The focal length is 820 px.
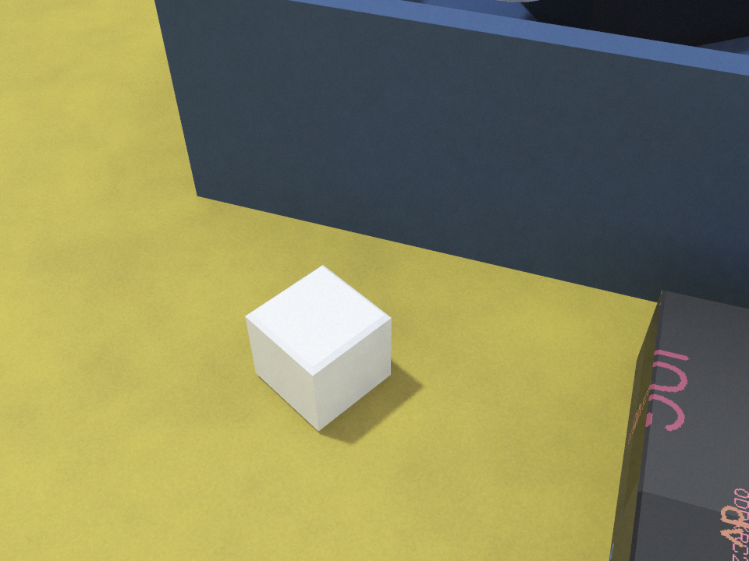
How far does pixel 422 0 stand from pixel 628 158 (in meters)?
0.178

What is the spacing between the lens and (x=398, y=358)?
0.220 meters

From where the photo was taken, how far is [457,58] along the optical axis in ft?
0.655

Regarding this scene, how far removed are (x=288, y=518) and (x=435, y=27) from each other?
0.121 meters

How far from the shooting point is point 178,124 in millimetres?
295

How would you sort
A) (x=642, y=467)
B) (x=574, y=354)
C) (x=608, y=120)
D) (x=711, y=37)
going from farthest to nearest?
(x=711, y=37), (x=574, y=354), (x=608, y=120), (x=642, y=467)

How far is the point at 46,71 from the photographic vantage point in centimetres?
32.0

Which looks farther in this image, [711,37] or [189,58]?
[711,37]

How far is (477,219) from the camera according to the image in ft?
0.767

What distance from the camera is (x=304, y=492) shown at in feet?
0.633

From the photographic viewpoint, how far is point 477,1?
35.0 centimetres

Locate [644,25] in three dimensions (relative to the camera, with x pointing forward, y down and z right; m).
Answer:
(0.307, -0.096, 0.101)

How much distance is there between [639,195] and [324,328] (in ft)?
0.289

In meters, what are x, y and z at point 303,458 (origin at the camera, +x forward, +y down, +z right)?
(0.199, 0.044, -0.017)

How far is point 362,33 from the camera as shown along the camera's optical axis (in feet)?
0.669

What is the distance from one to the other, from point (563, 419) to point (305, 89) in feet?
0.364

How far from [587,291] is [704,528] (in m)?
0.093

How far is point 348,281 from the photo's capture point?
0.788ft

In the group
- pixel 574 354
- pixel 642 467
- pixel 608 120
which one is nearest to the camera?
pixel 642 467

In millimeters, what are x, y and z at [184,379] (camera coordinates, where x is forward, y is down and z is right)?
(216, 26, -50)

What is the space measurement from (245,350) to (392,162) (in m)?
0.066

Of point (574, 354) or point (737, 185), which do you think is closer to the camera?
point (737, 185)
